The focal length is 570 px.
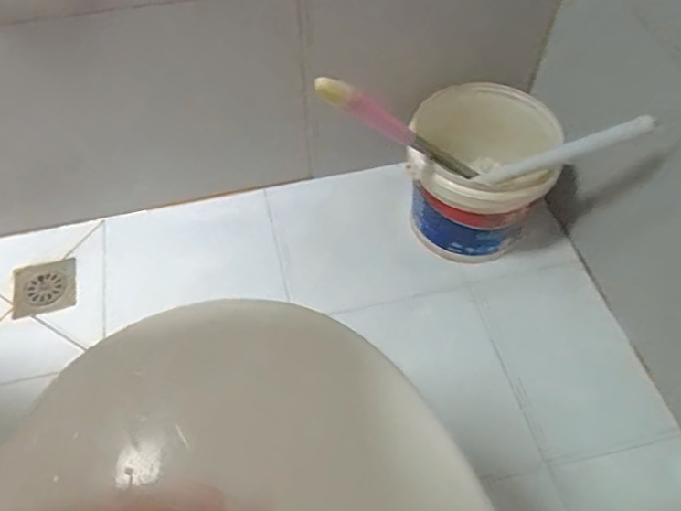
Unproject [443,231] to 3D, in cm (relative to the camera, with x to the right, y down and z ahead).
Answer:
(17.3, -4.0, 95.2)

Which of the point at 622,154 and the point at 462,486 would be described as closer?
the point at 462,486

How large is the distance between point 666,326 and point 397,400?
0.923 m

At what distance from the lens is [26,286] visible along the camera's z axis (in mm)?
1012

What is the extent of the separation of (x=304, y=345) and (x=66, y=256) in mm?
791

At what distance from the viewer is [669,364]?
1.136 metres

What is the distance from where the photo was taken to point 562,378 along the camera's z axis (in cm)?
85.7

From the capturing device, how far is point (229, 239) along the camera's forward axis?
1041mm

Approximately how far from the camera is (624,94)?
89.2cm

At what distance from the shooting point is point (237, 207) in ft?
3.544

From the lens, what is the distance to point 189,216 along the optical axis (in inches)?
42.82

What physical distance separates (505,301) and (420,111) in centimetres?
37.2

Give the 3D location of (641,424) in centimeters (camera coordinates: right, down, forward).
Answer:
(42.3, 23.8, 80.1)

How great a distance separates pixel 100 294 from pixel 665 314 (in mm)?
1058

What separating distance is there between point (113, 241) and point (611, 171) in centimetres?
85.0

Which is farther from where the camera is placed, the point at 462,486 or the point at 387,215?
the point at 387,215

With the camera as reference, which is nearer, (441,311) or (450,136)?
(441,311)

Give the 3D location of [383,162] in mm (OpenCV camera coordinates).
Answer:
(85, -184, 1126)

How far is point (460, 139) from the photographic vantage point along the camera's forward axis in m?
1.057

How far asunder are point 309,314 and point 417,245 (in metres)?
0.590

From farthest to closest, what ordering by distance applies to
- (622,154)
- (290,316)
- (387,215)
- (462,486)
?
(387,215)
(622,154)
(290,316)
(462,486)

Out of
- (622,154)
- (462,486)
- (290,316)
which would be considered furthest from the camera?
(622,154)

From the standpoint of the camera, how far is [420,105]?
1.014 metres
